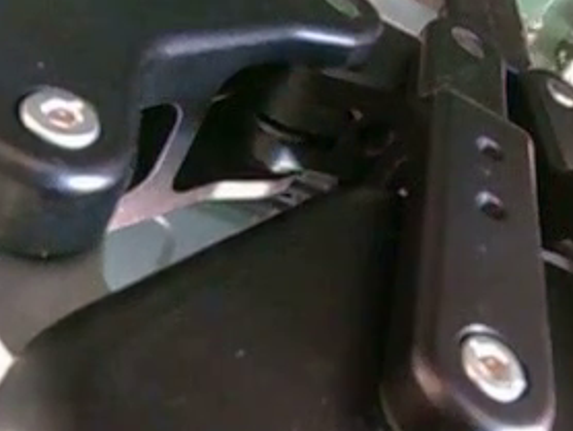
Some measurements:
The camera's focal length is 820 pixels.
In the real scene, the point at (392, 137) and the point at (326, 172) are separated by 1.0 centimeters, point to point.
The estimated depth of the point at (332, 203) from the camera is 8.5 centimeters.
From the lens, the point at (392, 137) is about 10.6 centimeters away.
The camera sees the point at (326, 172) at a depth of 10.9 centimeters.
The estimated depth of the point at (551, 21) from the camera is 19.1 centimeters.
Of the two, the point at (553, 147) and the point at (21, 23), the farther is the point at (553, 147).
